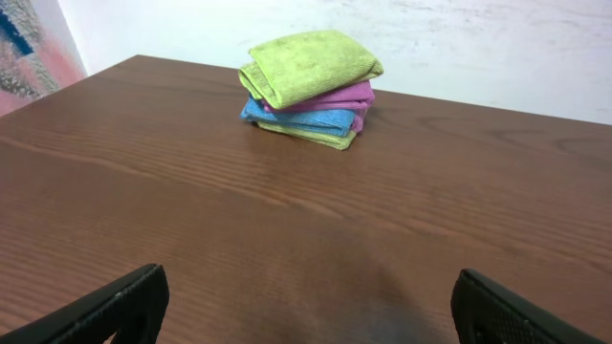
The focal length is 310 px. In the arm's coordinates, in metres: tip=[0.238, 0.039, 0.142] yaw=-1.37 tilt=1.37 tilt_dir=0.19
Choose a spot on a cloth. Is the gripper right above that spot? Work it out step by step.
Cloth: pixel (309, 62)
Going straight down, the gripper lands: below the image
Offset right in the image ≈ 0.005 m
Offset up in the image ≈ 0.343 m
Image right, in the arm's axes = (cos(yaw), sin(yaw)) = (cos(-1.37), sin(-1.37)) = (0.199, -0.980)
Image up, in the arm's axes = (-sin(yaw), cos(yaw)) = (0.980, 0.199)
Move = offset right × image right + offset up × image up = 0.005 × (0.199, -0.980) + 0.343 × (0.980, 0.199) = (0.337, 0.063) m
Goal = tip + move = (0.238, 0.039) + (0.337, 0.063) = (0.575, 0.102) m
Distance to move = √(0.337² + 0.063²) = 0.343 m
Lined up (within 0.02 m)? 0.343 ≥ 0.02, so no
